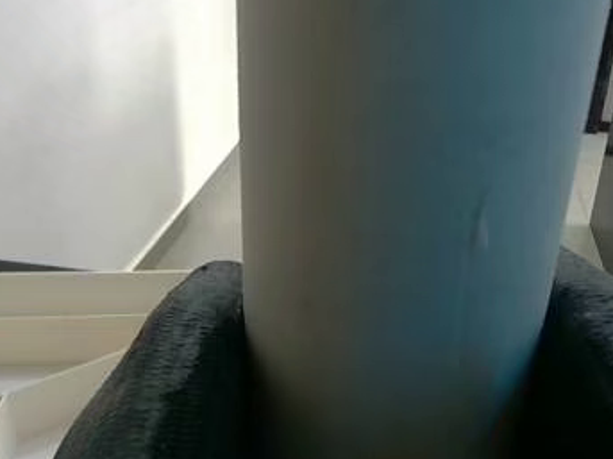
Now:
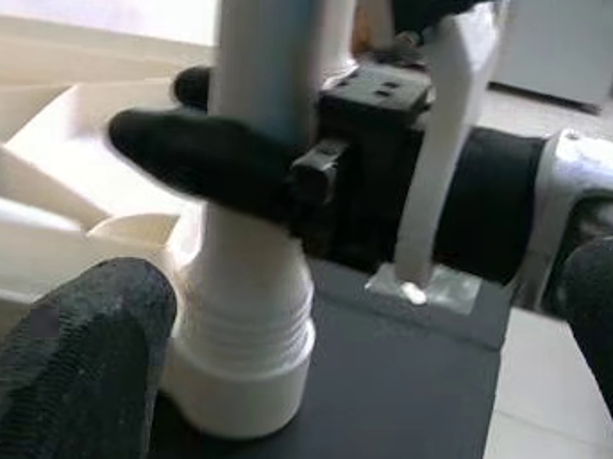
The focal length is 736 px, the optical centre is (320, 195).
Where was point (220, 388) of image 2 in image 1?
out of view
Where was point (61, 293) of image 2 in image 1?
on the gripper
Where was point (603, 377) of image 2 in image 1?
on the gripper
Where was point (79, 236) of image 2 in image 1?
out of view
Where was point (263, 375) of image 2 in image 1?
out of view
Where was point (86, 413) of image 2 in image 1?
on the gripper
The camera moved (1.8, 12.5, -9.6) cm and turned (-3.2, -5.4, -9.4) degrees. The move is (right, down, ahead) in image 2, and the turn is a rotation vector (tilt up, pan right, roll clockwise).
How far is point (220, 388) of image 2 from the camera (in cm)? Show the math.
Match in image 1: out of view, so can't triangulate
Depth by eye ≈ 28.5 cm
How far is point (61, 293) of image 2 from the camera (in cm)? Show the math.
Match in image 1: it moves with the camera, so can't triangulate
Depth by eye ≈ 8.4 cm
